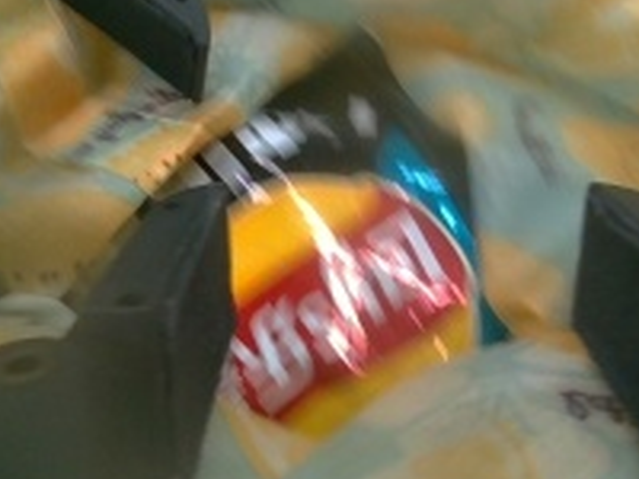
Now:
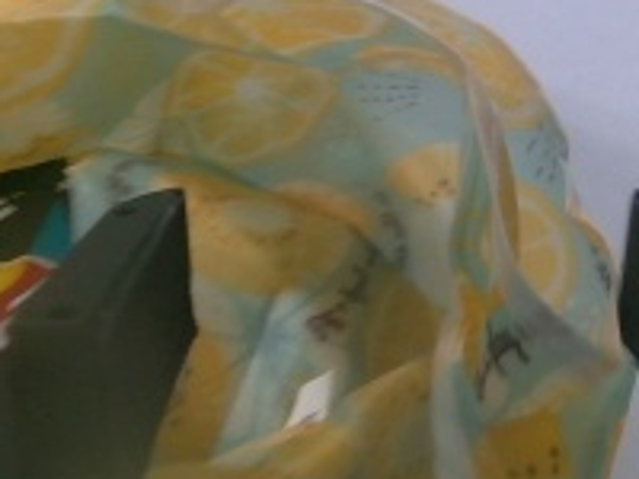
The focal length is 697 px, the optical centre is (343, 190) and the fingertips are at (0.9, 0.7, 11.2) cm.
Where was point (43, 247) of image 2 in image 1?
[386, 165]
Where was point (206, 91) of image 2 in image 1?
[596, 7]
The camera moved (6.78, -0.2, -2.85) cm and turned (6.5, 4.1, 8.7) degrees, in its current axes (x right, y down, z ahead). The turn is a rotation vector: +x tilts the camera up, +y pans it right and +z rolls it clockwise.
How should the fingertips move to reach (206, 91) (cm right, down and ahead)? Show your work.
Match in image 1: (596, 7)
Lens distortion: small
Without the rotation = (596, 7) rotated by (-6.5, -4.1, -8.7) degrees = (512, 62)
Shift in x = 512 - 206 = 306 px
Pixels from centre = 512 - 343 = 169 px
Depth = (focal length × move right - pixels from centre × move ahead) / shift = (697 × 6.78 - 169 × (-2.85)) / 306 = (4725.66 - (-481.65)) / 306 = 5207.31 / 306 = 17.0 cm
Right of the camera = (x - centre x) × depth / focal length = (206 - 343) × 17.0 / 697 = -3.3 cm
Down from the camera = (y - centre y) × depth / focal length = (91 - 190) × 17.0 / 697 = -2.4 cm
From the fingertips = (right, down, depth) - fingertips = (-3.3, -2.4, 17.0) - (0.9, 0.7, 11.2) = (-4.2, -3.1, 5.8) cm
Between the fingers? no
